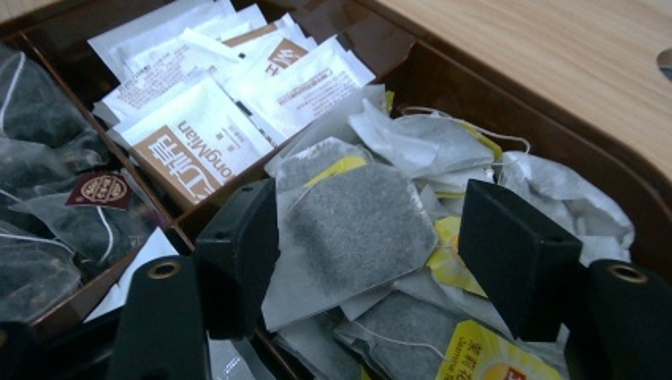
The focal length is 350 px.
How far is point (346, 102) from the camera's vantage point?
0.434ft

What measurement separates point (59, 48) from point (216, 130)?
8.7 cm

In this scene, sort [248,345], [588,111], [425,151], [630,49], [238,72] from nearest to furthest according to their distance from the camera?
[248,345] < [425,151] < [238,72] < [588,111] < [630,49]

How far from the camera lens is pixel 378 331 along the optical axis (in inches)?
4.09

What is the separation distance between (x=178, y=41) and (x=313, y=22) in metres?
0.074

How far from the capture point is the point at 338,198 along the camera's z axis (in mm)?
111

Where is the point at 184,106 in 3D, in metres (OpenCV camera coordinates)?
(-0.067, -0.037, 0.152)

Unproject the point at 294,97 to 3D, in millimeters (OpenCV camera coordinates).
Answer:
(-20, -46, 170)

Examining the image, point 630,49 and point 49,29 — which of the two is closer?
point 49,29

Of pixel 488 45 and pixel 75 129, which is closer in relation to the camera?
pixel 75 129

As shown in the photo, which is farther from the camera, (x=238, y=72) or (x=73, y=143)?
(x=238, y=72)

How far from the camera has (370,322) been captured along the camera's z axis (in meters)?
0.106

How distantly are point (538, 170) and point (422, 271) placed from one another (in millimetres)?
64

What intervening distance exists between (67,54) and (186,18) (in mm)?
61

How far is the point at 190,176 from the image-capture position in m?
0.145

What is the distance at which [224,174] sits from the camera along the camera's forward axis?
0.148 m

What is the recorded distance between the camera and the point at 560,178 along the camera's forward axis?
0.416 feet

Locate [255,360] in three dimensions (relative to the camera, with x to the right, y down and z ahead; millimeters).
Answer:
(-20, 44, 87)

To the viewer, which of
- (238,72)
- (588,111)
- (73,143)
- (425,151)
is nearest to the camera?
(425,151)

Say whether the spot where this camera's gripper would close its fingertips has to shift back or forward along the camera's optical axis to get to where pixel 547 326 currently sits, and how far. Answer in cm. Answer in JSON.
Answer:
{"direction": "back", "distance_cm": 4.6}

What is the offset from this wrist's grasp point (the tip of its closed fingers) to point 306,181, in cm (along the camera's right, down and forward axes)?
(-1.9, -0.9, 1.0)

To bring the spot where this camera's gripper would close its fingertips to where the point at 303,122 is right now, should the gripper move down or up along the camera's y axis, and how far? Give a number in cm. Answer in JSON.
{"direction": "up", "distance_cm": 3.8}

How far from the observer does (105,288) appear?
4.11 inches

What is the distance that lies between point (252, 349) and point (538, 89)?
0.225m

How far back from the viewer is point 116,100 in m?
0.165

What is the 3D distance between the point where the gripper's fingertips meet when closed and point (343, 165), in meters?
0.019

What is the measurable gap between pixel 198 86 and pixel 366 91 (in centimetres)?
7.8
